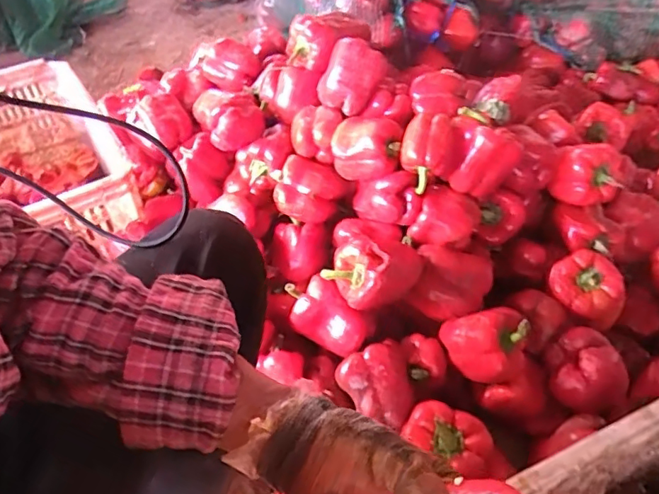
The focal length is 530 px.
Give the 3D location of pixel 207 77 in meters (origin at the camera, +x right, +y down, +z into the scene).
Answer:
(-0.232, -0.320, 0.987)

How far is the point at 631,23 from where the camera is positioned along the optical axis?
1.351 meters

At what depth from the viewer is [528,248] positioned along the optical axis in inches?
33.54

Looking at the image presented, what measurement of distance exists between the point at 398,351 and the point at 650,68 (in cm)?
120.0

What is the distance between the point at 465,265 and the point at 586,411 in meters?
0.253

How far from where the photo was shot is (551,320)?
742 millimetres

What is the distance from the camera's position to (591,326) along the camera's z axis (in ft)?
2.395

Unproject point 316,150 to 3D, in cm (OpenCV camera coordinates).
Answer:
(-2.0, -15.1, 82.5)

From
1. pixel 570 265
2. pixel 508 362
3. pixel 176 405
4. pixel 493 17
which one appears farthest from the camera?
pixel 493 17

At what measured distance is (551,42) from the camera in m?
1.367

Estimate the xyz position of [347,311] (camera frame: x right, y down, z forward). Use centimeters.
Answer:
(2.4, 9.0, 73.4)

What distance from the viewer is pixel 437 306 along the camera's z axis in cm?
74.5

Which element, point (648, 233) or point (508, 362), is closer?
point (508, 362)

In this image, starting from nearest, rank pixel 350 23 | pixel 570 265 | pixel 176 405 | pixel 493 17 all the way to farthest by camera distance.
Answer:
pixel 176 405
pixel 570 265
pixel 350 23
pixel 493 17

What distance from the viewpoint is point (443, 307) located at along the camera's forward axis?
74.0 centimetres

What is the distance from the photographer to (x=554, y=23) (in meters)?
1.343

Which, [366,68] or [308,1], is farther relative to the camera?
[308,1]

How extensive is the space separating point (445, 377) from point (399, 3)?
789 mm

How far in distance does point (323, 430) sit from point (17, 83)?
3.765 ft

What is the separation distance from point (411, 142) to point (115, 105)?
0.576 m

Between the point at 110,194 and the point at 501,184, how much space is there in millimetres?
610

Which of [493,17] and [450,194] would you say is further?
[493,17]

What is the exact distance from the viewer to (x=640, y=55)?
1419 millimetres
